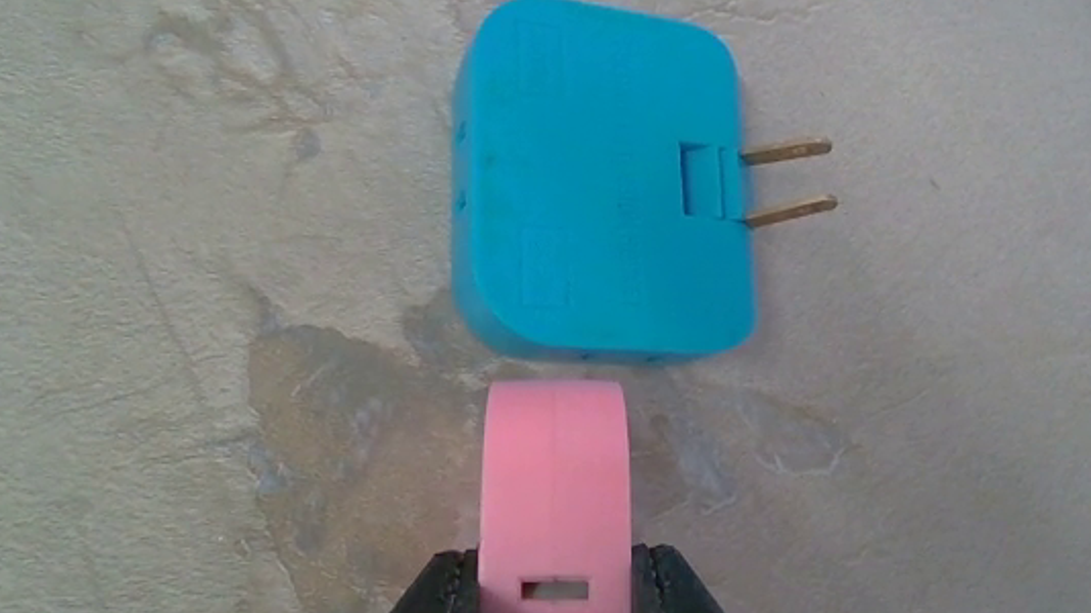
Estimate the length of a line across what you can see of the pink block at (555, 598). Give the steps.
Physical span: about 1.6 cm
Edge pixels: (481, 598), (628, 598)
Span in pixels = 628 - 481 = 147 px
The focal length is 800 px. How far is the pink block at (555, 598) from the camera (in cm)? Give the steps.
Distance from the camera = focal length * physical span / span in pixels = 800 * 1.6 / 147 = 8.7 cm
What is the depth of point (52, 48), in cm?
12.9
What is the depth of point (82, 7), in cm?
13.1
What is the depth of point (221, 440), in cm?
12.6
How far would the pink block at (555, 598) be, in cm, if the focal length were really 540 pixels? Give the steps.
Distance from the camera = focal length * physical span / span in pixels = 540 * 1.6 / 147 = 5.9 cm
